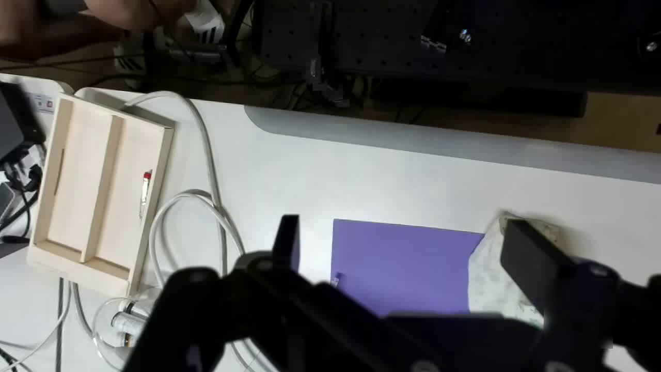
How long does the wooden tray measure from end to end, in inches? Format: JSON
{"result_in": 11.4}
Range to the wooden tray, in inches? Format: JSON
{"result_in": 23.3}
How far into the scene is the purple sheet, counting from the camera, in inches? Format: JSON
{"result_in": 20.2}
